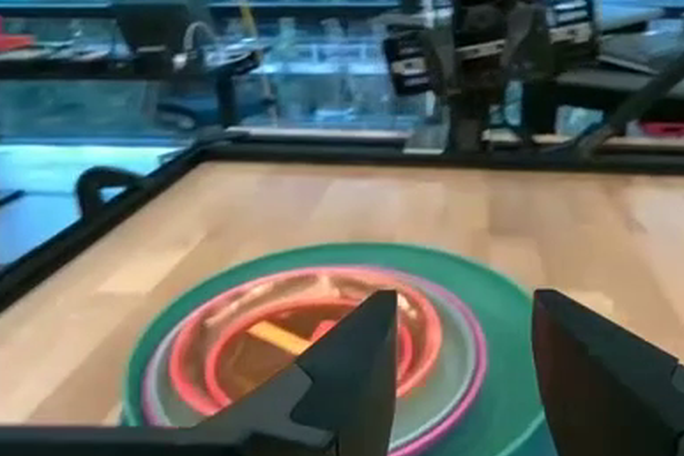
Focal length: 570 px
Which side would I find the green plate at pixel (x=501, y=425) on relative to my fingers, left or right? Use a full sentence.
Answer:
The green plate at pixel (x=501, y=425) is positioned to the gripper's right.
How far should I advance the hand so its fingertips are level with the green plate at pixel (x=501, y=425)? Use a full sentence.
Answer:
The forward offset of the green plate at pixel (x=501, y=425) from the gripper's fingertips along the gripper's pointing direction is 157 mm.
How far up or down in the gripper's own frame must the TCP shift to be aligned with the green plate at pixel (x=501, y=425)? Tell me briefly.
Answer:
Move the gripper 160 mm down.
